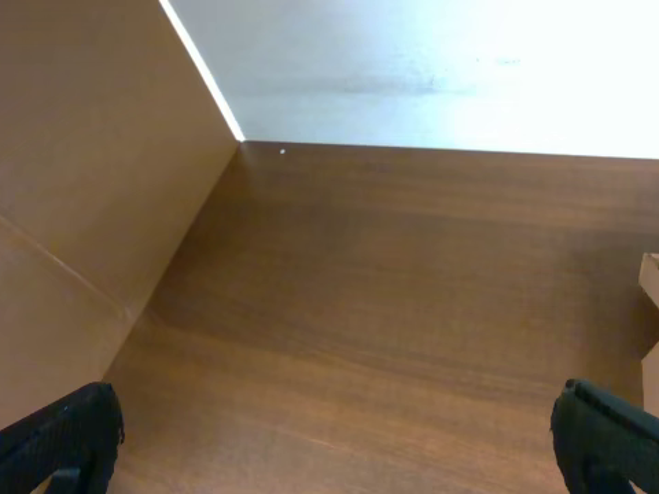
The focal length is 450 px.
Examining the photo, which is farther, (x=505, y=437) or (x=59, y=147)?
(x=59, y=147)

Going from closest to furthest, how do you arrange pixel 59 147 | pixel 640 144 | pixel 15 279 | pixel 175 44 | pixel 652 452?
1. pixel 652 452
2. pixel 15 279
3. pixel 59 147
4. pixel 640 144
5. pixel 175 44

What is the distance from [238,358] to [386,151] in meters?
0.45

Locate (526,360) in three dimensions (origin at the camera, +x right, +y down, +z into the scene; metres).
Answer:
(0.244, 0.140, 0.540)

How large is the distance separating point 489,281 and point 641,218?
23.5cm

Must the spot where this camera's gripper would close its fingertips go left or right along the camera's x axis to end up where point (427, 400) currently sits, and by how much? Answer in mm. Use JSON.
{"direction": "right", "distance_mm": 119}

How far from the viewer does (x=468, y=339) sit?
0.57 metres

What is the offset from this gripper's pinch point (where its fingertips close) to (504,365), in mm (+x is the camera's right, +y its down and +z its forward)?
(214, 113, 448)

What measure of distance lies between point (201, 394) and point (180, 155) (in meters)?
0.41

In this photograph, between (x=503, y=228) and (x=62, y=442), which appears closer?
(x=62, y=442)

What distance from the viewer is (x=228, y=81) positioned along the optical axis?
829 millimetres

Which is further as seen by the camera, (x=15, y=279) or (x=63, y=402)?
(x=15, y=279)

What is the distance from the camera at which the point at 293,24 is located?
685 mm

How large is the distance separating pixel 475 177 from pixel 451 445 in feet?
1.38

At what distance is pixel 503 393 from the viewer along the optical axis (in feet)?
1.72

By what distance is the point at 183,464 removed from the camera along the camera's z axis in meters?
0.58

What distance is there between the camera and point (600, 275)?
57.7cm

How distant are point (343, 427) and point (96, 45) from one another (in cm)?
61.5

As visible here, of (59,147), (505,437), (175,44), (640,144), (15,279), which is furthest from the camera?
(175,44)

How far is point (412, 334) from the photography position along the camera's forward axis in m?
0.60

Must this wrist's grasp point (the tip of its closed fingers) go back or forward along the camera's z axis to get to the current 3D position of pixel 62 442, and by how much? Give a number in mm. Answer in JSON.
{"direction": "back", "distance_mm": 18}

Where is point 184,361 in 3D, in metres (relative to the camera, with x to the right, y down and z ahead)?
(-0.214, 0.170, 0.667)

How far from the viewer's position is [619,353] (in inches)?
20.31

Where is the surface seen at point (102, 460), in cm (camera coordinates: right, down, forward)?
(-4.5, 4.3, 9.0)

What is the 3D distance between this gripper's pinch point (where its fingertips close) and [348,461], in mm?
485

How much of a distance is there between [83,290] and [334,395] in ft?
1.26

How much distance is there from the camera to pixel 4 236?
542 millimetres
